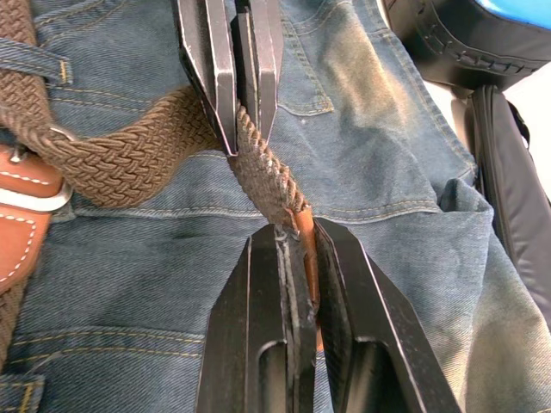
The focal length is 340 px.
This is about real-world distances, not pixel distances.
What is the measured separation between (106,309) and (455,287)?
0.200 metres

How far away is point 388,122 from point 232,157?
179 mm

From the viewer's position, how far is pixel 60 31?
17.2 cm

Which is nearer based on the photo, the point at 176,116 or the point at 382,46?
the point at 176,116

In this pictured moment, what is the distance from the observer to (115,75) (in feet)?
0.589

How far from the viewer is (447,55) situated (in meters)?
0.376

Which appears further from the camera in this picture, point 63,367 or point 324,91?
point 324,91

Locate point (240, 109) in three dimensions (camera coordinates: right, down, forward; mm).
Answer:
(-12, -32, 114)

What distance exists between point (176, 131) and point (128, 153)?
2.2 centimetres

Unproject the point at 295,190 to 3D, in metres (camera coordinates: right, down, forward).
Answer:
(0.005, -0.004, 0.095)

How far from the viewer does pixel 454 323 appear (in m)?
0.209

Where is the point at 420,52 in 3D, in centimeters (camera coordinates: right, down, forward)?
(16.5, -17.3, 38.4)

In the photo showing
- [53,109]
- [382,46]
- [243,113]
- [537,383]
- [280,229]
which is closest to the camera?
[280,229]

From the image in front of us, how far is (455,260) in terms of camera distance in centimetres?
21.9

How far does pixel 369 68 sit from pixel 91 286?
253 millimetres

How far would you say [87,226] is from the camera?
143mm

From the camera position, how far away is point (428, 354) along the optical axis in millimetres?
58

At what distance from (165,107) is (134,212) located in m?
0.051

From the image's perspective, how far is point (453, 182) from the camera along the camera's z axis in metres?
0.254

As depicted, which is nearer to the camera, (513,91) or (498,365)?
(498,365)

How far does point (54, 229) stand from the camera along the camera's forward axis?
0.453 ft

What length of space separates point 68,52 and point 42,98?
1.48 inches

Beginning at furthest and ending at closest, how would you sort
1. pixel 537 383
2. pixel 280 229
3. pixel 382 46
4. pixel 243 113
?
pixel 382 46
pixel 537 383
pixel 243 113
pixel 280 229
